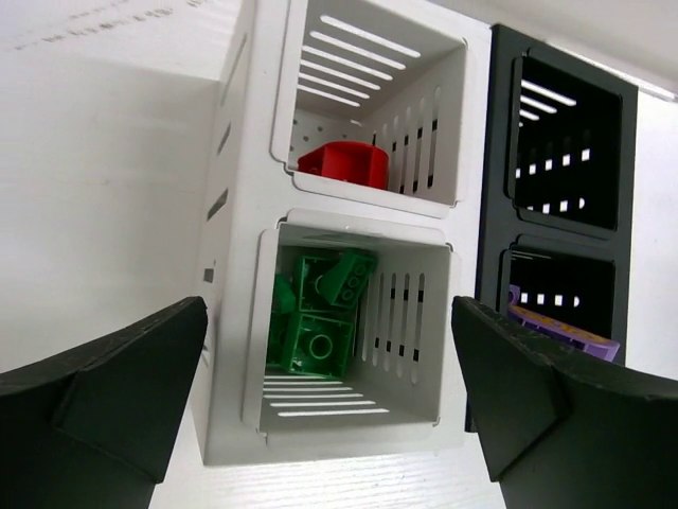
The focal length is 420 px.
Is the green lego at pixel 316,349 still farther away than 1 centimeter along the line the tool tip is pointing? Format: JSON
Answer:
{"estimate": true}
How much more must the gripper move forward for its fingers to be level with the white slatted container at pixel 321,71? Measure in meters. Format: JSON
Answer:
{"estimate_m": 0.134}
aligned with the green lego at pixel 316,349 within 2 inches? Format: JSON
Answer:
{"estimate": false}
